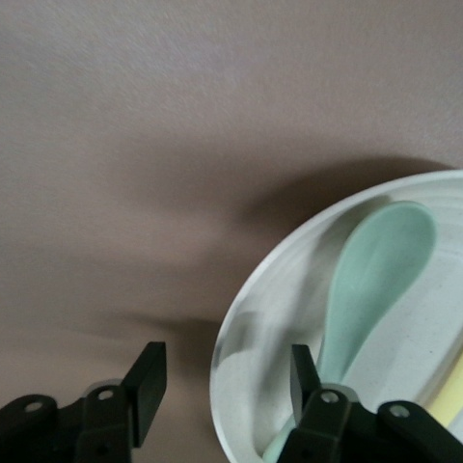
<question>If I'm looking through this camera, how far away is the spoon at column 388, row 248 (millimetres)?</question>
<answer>about 165 mm</answer>
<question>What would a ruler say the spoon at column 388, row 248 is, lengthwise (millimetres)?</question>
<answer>about 75 mm</answer>
